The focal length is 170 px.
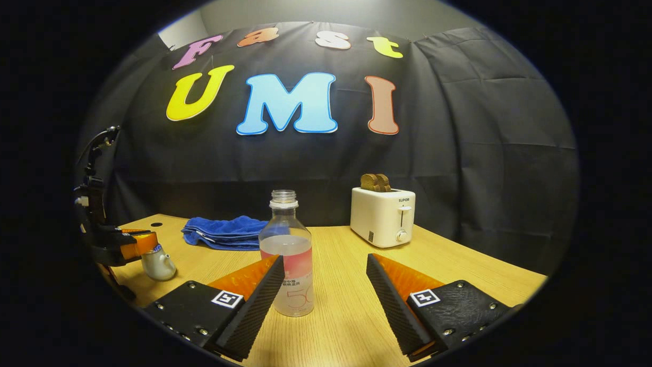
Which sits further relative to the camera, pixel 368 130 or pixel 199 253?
pixel 368 130

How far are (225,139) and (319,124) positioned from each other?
1.196ft

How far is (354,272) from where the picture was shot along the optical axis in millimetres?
308

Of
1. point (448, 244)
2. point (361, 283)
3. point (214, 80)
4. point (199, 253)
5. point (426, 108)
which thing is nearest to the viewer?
point (361, 283)

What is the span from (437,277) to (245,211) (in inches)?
25.10

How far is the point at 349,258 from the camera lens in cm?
37.2

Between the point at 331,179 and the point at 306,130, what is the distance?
0.218 meters

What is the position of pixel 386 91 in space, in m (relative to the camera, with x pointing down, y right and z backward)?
(-0.469, 0.273, -0.630)

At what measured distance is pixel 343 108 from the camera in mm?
605

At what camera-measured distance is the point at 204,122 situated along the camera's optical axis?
1.693ft

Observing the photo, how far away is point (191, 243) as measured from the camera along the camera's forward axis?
348mm

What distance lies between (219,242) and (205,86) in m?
0.739

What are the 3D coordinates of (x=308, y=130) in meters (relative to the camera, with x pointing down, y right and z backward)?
(-0.216, -0.064, -0.588)

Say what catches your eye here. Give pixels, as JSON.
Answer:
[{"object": "small grey teapot", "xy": [159, 264]}, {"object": "water bottle", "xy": [288, 255]}]

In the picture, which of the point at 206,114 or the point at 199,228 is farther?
the point at 206,114

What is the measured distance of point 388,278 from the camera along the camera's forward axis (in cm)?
9.6

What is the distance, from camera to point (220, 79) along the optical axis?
0.512 meters

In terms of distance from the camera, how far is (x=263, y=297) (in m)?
0.082
